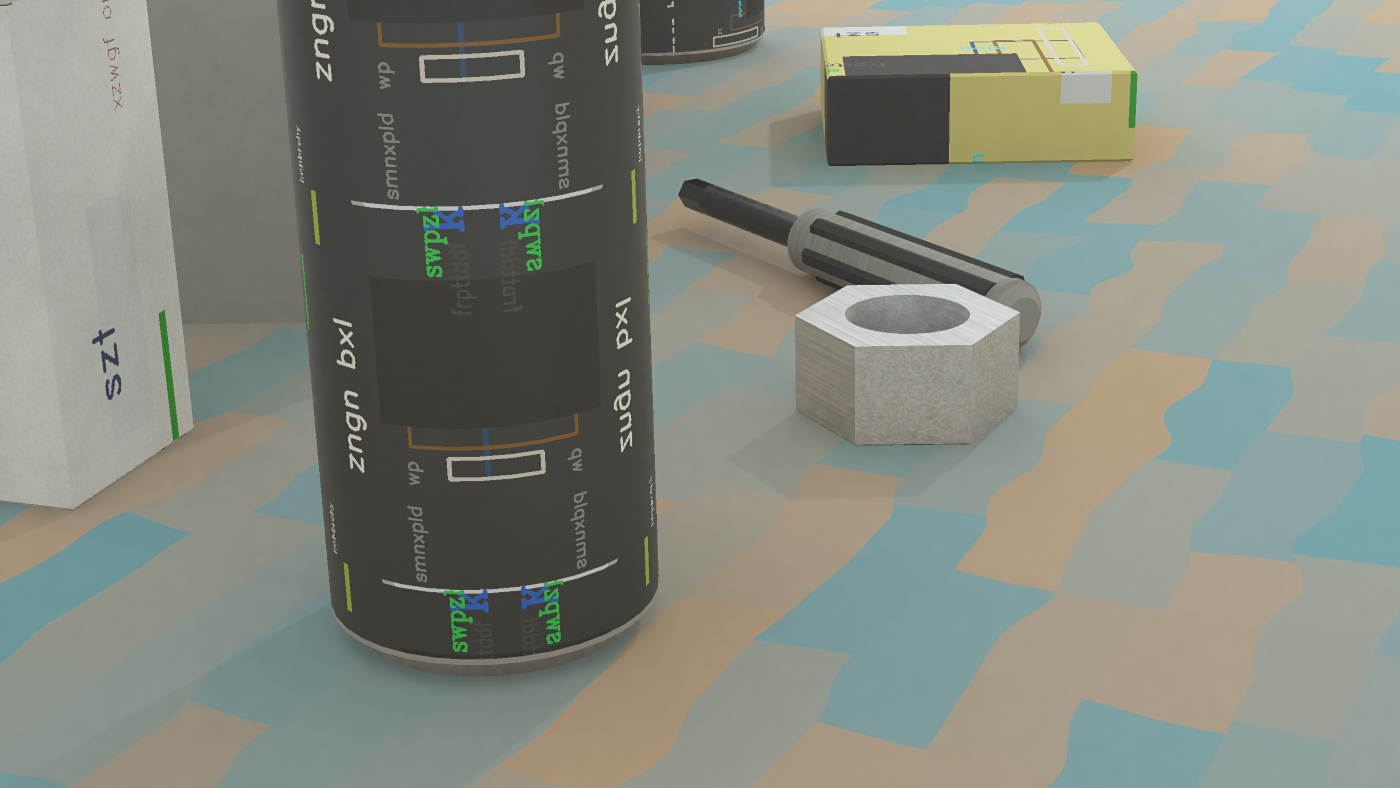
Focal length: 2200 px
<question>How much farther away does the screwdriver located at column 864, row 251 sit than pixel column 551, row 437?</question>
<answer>6.9 inches</answer>
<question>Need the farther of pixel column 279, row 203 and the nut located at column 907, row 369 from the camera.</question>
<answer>pixel column 279, row 203</answer>
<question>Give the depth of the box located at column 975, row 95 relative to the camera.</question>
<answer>24.3 inches</answer>
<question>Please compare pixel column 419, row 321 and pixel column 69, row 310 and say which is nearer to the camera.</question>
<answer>pixel column 419, row 321</answer>
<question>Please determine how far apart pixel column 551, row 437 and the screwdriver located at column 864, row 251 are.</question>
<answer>7.5 inches</answer>
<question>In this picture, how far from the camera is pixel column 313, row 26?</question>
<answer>12.1 inches</answer>
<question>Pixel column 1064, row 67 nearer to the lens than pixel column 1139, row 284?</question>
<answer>nope</answer>
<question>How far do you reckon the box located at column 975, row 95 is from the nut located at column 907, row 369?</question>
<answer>8.6 inches</answer>
